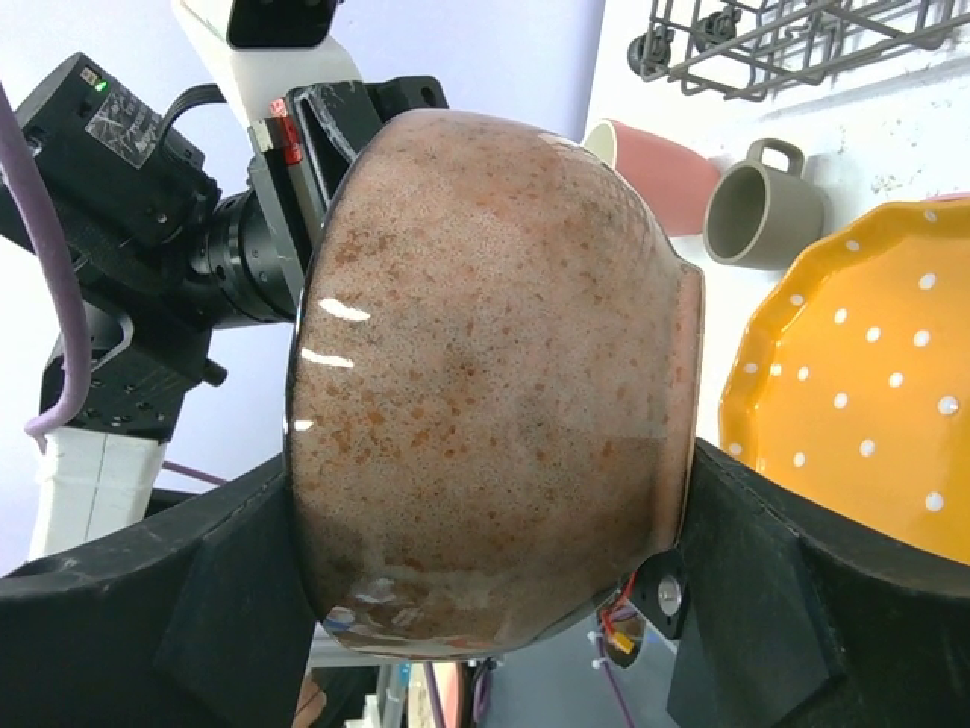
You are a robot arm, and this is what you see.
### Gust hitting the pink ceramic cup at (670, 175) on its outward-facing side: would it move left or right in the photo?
left

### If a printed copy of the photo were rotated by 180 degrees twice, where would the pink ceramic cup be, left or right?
right

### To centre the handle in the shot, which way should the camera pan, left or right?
right

